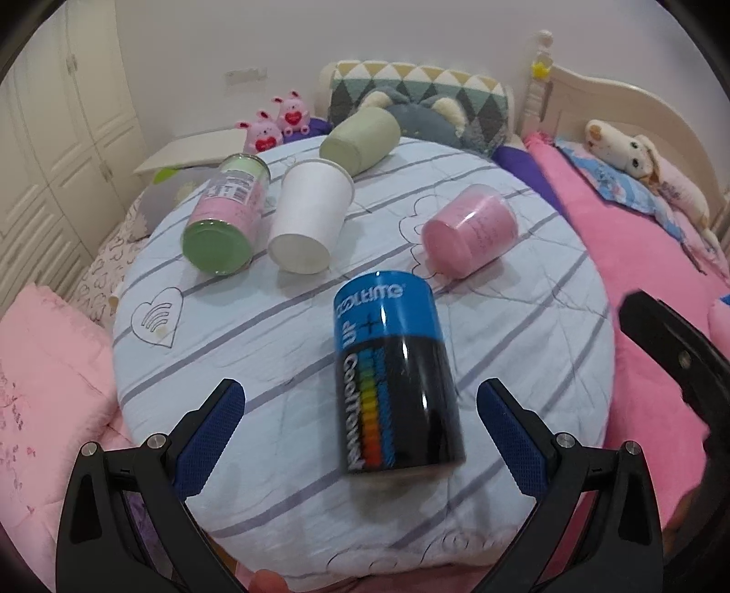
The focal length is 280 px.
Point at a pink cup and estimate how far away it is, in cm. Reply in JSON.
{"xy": [470, 237], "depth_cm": 19.7}
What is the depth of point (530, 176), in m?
0.649
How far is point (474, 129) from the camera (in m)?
0.798
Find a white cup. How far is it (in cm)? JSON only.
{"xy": [310, 219], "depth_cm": 20.8}
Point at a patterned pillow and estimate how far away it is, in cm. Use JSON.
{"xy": [418, 96], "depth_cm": 78.5}
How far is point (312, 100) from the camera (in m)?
1.042
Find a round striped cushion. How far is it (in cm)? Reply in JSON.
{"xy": [273, 346], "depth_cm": 19.6}
